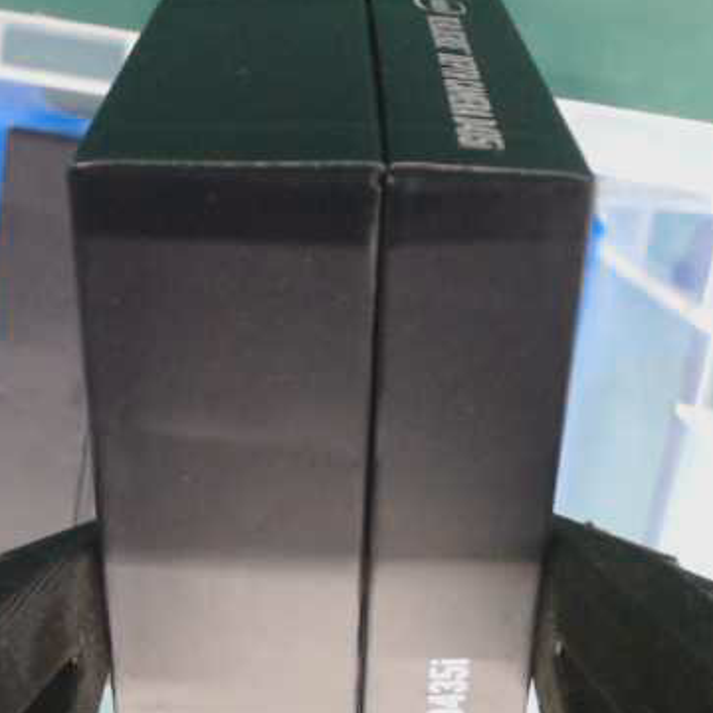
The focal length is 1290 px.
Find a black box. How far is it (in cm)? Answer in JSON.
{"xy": [226, 171], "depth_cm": 11.5}
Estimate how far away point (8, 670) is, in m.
0.12
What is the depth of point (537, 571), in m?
0.14
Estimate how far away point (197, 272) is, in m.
0.12
